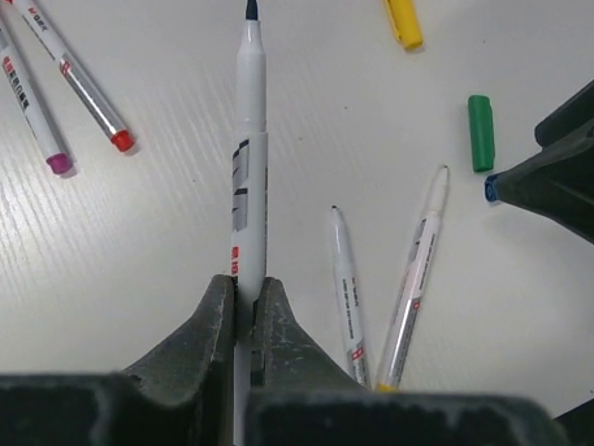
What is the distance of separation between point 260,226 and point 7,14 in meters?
0.22

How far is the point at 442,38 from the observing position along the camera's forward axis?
0.982 feet

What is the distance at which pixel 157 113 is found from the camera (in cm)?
27.0

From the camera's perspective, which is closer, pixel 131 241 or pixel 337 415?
pixel 337 415

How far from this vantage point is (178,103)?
273mm

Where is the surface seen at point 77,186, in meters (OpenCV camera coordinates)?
(-0.114, -0.019, 0.259)

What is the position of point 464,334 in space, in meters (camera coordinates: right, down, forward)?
(0.090, 0.060, 0.277)

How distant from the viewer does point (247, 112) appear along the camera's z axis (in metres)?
0.13

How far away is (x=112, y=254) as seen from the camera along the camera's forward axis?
0.26 meters

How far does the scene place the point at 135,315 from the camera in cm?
25.5

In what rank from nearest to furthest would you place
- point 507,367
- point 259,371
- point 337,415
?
point 337,415 < point 259,371 < point 507,367

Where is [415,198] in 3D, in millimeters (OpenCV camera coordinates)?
(65, -14, 284)

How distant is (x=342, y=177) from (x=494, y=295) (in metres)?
0.11

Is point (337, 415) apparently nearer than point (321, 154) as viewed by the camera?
Yes

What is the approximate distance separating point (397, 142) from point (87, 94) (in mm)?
168

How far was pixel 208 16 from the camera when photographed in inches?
11.09

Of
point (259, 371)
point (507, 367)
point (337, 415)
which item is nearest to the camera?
point (337, 415)

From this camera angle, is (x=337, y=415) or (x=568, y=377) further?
(x=568, y=377)

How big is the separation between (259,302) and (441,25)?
24.3cm

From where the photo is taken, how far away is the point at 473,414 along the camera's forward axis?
0.109 ft

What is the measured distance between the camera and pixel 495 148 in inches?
11.60

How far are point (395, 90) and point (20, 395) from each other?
282mm

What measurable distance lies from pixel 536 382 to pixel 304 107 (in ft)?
0.64
